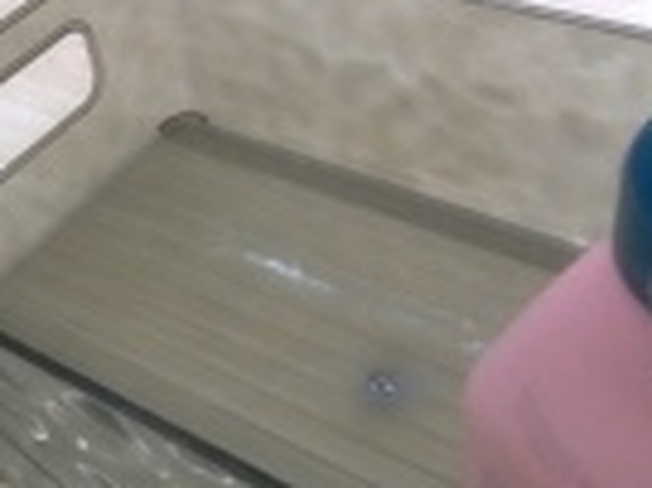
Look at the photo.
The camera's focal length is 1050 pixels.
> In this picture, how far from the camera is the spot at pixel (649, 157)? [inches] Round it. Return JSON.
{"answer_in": 6}
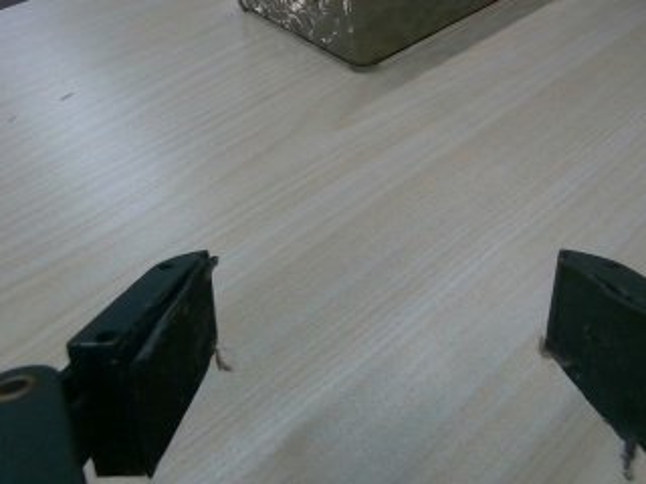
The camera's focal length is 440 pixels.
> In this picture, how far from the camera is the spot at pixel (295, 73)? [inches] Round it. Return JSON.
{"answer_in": 10}
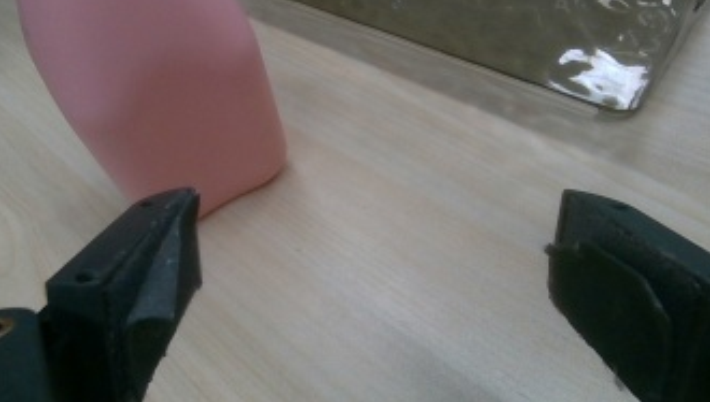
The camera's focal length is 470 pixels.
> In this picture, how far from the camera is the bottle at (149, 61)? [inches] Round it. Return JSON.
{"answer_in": 5}
